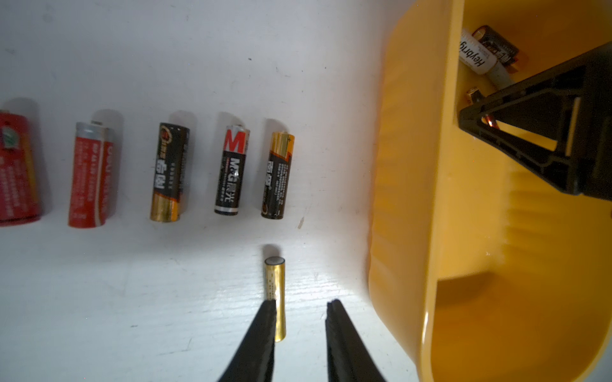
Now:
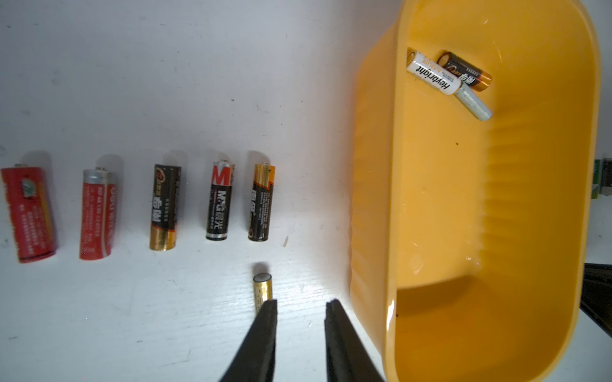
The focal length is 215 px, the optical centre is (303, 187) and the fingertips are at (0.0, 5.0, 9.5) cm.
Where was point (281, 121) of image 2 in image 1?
[302, 88]
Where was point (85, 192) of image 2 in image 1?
[78, 147]
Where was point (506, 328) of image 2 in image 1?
[534, 328]
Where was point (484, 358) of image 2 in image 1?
[511, 360]
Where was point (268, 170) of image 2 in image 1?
[287, 139]
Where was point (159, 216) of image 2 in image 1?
[162, 183]
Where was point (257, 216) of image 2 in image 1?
[272, 190]
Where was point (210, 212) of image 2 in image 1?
[220, 182]
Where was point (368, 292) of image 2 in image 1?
[395, 282]
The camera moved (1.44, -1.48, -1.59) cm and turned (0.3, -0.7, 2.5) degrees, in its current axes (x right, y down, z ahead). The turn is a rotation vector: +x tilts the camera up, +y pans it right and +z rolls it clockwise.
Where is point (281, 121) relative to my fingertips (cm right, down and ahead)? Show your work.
In image 1: (302, 88)
Lens distortion: small
Without the rotation = (302, 88) rotated by (-0.3, 0.7, -2.5) degrees = (300, 89)
Disparity in y = 89 − 121 = -32 px
Pixels from centre = 89 − 187 = -98 px
Depth = (focal length × move down − pixels from centre × move ahead) ÷ disparity = (215 × (-1.48) − (-98) × (-1.59)) ÷ (-32) = (-318.2 − 155.82) ÷ (-32) = -474.02 ÷ (-32) = 14.8 cm
Right of the camera ≈ -1.5 cm
Down from the camera ≈ -4.2 cm
Offset = (right, down, depth) − fingertips = (-1.5, -4.2, 14.8) − (0.0, 5.0, 9.5) = (-1.5, -9.2, 5.3) cm
Is that point where the fingertips would close? no
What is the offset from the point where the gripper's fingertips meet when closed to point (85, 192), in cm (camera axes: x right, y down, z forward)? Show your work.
In image 1: (78, 147)
Lens distortion: small, but non-square pixels can throw off triangulation
Depth ≈ 11.8 cm
Right of the camera = (x − centre x) × depth ÷ focal length = (85 − 303) × 11.8 ÷ 215 = -12.0 cm
Down from the camera = (y − centre y) × depth ÷ focal length = (192 − 187) × 11.8 ÷ 215 = 0.3 cm
Offset = (right, down, depth) − fingertips = (-12.0, 0.3, 11.8) − (0.0, 5.0, 9.5) = (-12.0, -4.7, 2.3) cm
Is that point where the fingertips would close? no
